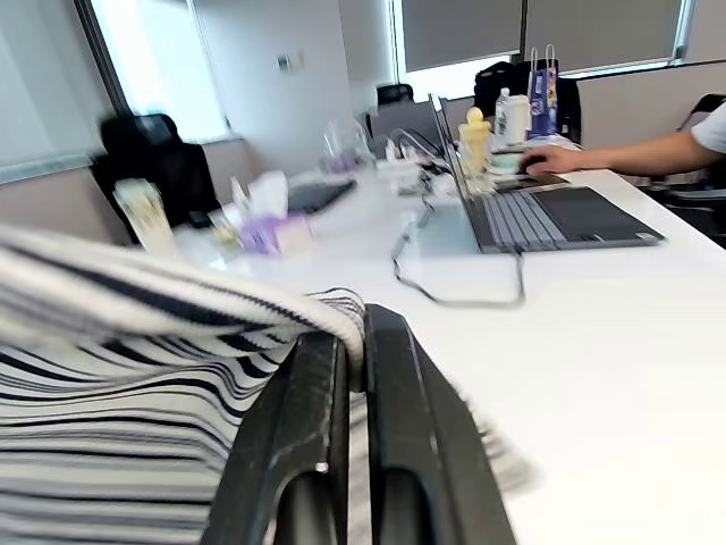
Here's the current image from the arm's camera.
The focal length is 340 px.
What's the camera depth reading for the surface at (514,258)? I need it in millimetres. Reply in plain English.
That's 538 mm.
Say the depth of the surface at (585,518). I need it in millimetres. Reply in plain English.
The camera is 214 mm from the surface at (585,518).
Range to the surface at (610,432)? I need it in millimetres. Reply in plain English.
It's 260 mm away.
